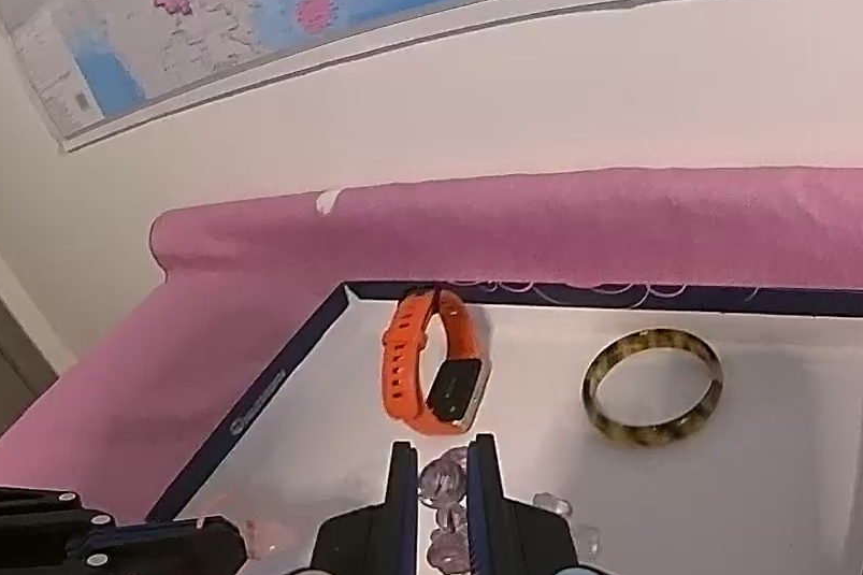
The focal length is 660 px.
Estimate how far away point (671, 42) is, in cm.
29.6
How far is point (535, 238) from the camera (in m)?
0.389
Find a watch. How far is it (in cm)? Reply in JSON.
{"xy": [447, 406], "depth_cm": 30.4}
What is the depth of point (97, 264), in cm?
91.5
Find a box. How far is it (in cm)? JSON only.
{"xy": [741, 522], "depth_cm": 20.9}
